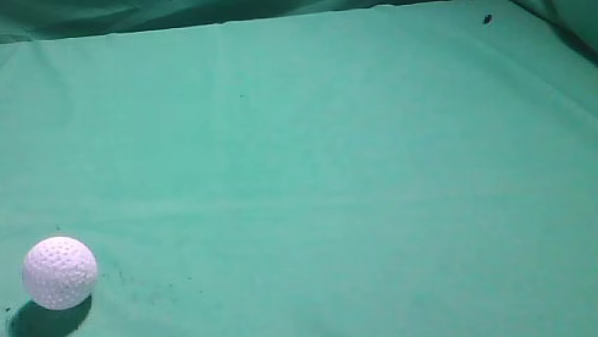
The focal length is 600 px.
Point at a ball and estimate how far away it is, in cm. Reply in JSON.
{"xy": [60, 266], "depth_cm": 30.4}
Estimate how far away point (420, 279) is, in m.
0.308
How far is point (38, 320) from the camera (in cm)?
32.1
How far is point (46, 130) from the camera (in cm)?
49.6
